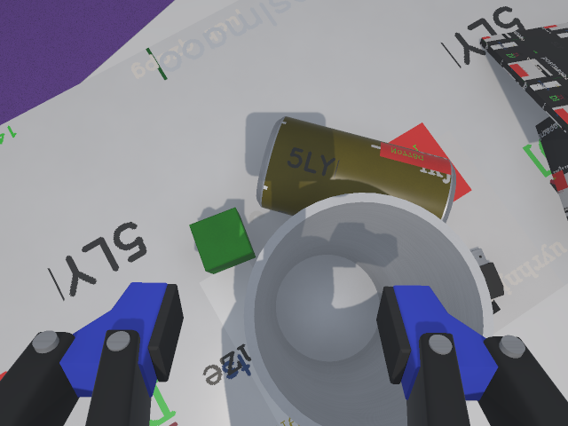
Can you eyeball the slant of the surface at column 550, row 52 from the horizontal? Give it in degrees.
28°
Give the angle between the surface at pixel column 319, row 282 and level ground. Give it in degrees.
0°
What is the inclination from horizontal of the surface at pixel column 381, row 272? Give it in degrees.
86°
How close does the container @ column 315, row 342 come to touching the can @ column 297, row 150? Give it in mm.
9 mm
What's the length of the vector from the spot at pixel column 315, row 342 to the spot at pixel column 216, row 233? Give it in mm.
104 mm
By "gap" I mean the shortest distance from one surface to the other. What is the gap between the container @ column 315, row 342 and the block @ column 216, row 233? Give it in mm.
20 mm
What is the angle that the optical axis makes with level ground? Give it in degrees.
78°
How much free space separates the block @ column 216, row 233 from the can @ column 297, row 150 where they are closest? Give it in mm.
16 mm
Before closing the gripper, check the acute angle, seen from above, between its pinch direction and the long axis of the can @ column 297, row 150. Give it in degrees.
15°
